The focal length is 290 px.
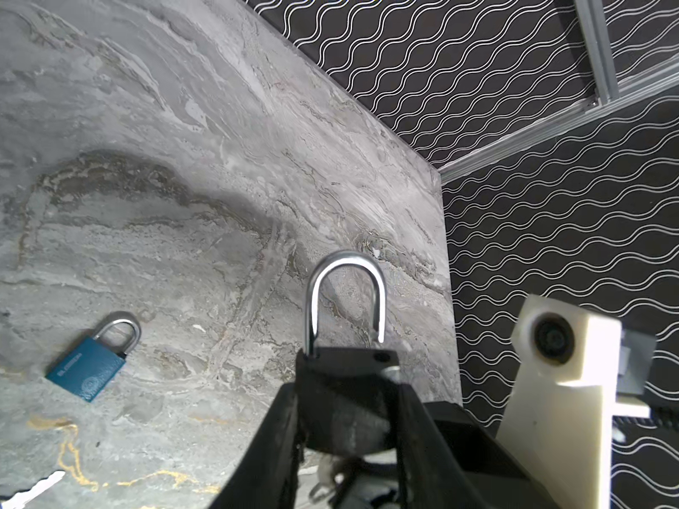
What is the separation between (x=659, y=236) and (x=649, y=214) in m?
0.044

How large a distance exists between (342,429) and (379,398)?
0.014 meters

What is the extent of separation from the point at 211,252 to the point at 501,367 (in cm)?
64.7

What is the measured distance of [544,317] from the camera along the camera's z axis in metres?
0.138

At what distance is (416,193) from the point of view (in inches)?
27.88

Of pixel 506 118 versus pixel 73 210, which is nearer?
pixel 73 210

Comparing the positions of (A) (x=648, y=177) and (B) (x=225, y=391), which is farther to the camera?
(A) (x=648, y=177)

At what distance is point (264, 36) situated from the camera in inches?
18.21

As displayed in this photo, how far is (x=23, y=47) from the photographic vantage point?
0.259 metres

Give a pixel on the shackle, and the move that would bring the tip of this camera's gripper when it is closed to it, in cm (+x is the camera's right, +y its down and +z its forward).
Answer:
[346, 260], offset (-0.1, -4.4, -1.0)

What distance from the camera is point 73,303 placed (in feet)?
0.835

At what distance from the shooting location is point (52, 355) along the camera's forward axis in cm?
24.1

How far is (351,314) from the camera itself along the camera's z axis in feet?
1.548

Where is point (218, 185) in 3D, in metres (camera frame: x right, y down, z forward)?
(-0.152, -0.083, 0.361)

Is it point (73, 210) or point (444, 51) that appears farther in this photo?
point (444, 51)

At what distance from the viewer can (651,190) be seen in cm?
51.4

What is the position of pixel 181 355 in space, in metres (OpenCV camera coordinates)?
(-0.159, 0.095, 0.301)

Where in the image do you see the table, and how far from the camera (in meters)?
[125, 132], 0.302 meters

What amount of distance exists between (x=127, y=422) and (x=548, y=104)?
900 mm
